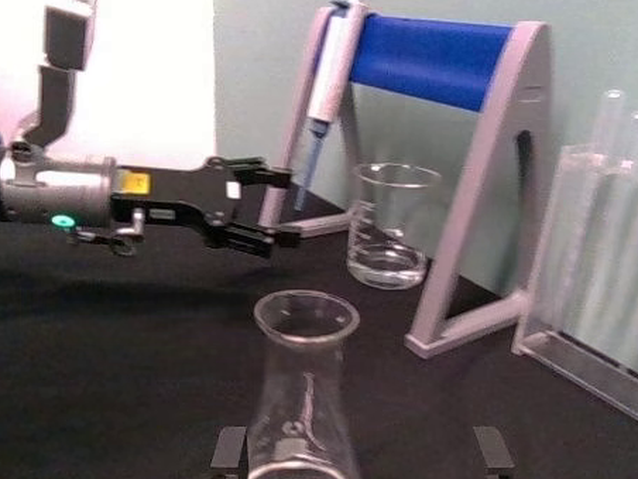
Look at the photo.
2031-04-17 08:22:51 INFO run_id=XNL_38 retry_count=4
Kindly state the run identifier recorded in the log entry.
The run identifier recorded in the log entry is XNL_38.

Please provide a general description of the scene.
The scene shows a laboratory-style arrangement on a dark surface, with clear glassware in the foreground and middle. A grey and blue stand holds a pipette, and a clear rack with tubes stands at the right. A robotic arm with a black gripper extends in from the left.

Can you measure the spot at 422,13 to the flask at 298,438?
53.6 centimetres

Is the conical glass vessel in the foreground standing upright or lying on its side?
The conical glass vessel is standing upright.

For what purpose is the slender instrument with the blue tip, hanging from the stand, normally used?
It is a pipette, which is normally used to measure and transfer small volumes of liquid.

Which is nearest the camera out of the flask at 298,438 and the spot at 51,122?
the flask at 298,438

